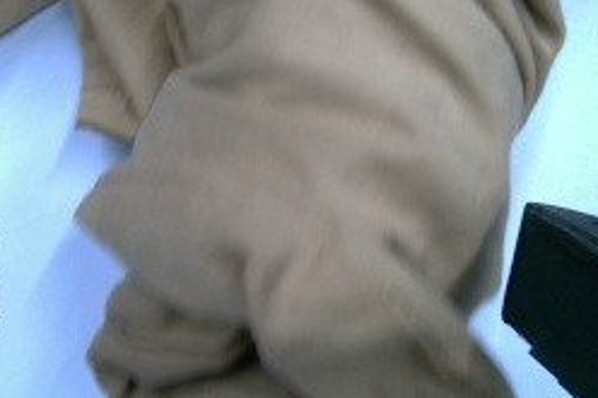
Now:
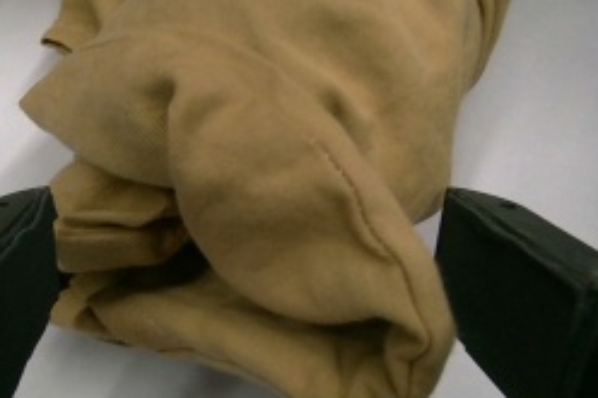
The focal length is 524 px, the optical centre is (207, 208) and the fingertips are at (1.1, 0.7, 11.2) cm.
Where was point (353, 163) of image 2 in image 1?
[421, 302]
